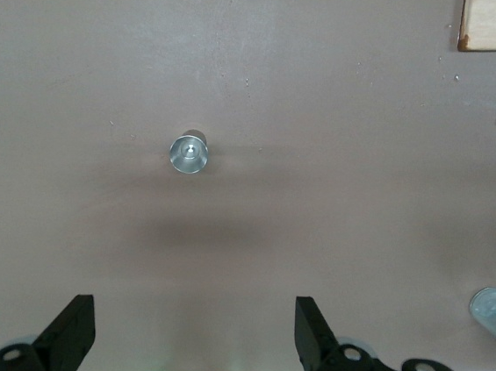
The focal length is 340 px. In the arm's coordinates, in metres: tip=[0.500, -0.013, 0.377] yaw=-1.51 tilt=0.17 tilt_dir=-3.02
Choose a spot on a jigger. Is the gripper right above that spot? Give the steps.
Jigger: at (188, 154)
Where the gripper would land: (208, 150)
Gap right in the image ≈ -0.023 m
Gap up in the image ≈ 0.017 m
Image right, in the arm's axes = (cos(yaw), sin(yaw)) = (cos(-1.51), sin(-1.51)) = (0.061, -0.998)
Image up, in the arm's axes = (-sin(yaw), cos(yaw)) = (0.998, 0.061)
Move = gap right · image right + gap up · image up = -0.023 · (0.061, -0.998) + 0.017 · (0.998, 0.061) = (0.016, 0.024) m
New position = tip + move = (0.500, -0.013) + (0.016, 0.024) = (0.516, 0.011) m
Distance to move = √(0.016² + 0.024²) = 0.029 m
Lined up (within 0.02 m)? 0.029 ≥ 0.02, so no
